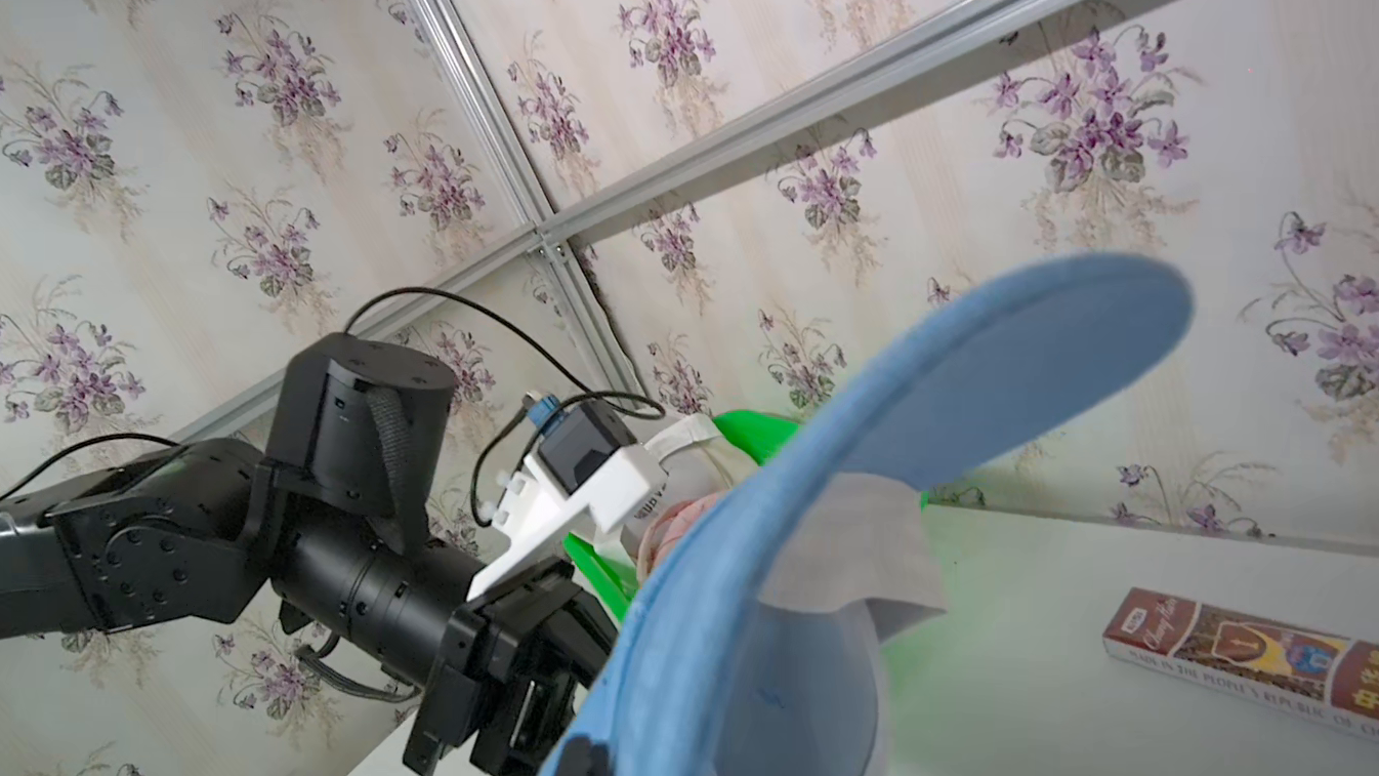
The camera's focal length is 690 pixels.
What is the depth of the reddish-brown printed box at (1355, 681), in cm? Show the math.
True size ≈ 4.9 cm
Edge pixels: (1341, 729), (1368, 643)
Size in the image = √((1368 − 1341)² + (729 − 643)²) = 90 px
Distance from the camera = focal length × true size ÷ size in the image = 690 × 4.9 ÷ 90 = 37.6 cm
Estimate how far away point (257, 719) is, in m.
0.79
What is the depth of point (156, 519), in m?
0.30
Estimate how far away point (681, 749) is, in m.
0.07
